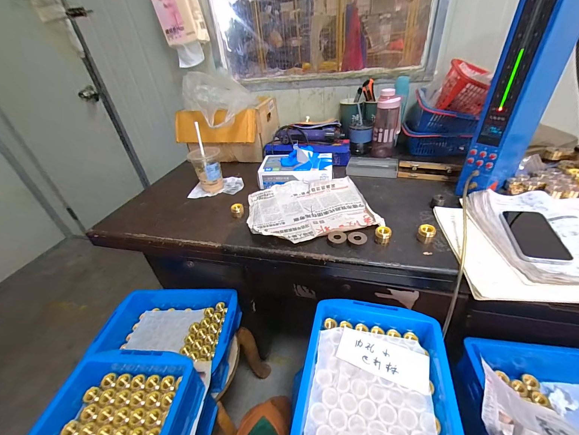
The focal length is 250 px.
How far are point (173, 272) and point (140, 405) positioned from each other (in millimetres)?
378

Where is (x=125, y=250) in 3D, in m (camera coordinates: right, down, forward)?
(-0.458, 0.092, 0.711)

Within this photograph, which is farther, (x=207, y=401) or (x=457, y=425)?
(x=207, y=401)

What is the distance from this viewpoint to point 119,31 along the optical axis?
98.1 cm

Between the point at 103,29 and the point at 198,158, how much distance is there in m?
0.731

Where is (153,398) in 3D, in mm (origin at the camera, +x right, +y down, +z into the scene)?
(-258, 344, 483)

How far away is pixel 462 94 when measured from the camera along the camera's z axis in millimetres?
720

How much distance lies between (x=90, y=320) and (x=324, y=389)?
66.2 cm

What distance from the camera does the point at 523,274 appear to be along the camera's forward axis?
1.442 feet

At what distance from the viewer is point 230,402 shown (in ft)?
3.104

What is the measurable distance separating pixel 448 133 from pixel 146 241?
941 millimetres

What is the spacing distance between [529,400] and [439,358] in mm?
285

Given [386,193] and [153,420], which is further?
[386,193]

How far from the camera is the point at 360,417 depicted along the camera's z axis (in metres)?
0.424

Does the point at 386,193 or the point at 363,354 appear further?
the point at 386,193

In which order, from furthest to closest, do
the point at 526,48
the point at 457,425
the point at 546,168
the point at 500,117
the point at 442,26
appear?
the point at 442,26, the point at 546,168, the point at 500,117, the point at 526,48, the point at 457,425

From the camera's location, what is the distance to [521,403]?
1.672 ft

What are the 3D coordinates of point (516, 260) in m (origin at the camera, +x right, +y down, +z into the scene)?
(0.416, 0.079, 0.462)

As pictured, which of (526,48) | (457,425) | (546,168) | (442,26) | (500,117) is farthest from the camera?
(442,26)

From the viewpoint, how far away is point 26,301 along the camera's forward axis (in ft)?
1.752

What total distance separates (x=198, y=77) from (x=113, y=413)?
3.304ft

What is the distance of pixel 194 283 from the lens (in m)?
0.862

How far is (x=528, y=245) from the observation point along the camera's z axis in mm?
790
